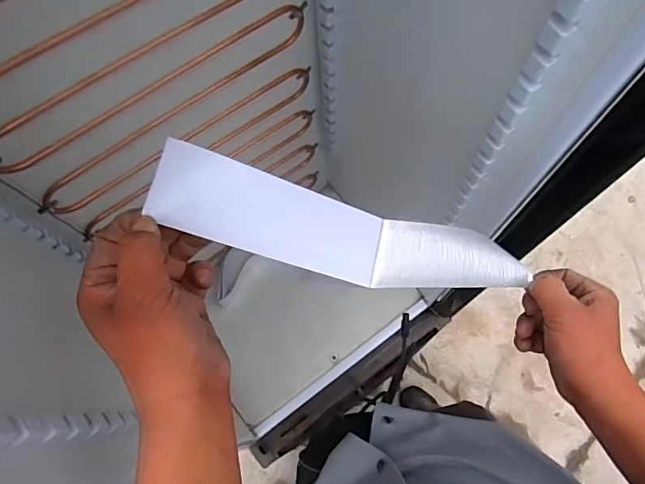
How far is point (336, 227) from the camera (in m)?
0.371
